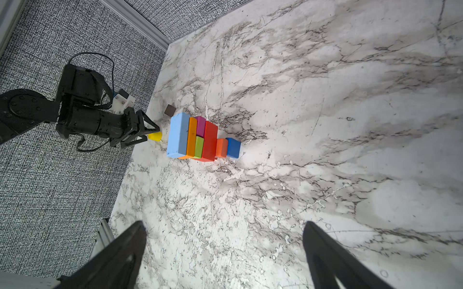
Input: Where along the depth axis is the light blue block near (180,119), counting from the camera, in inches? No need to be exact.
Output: About 9 inches.
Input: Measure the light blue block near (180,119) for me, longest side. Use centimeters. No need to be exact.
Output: Estimated 6 centimeters.
